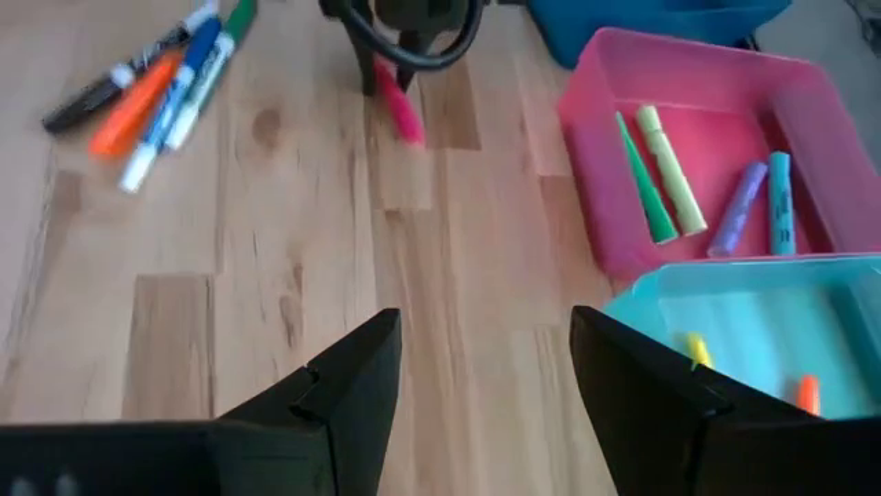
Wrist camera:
- Which side edge of the image, left or right, would the orange marker at column 114, row 139 reach first if pushed sideways along the shortest route out?
- Left
- Would the horizontal pixel coordinate of the centre be smaller than that of the blue marker at column 147, row 149?
- No
- Was the camera aimed too far right to have the blue marker at column 147, row 149 centred?
- Yes
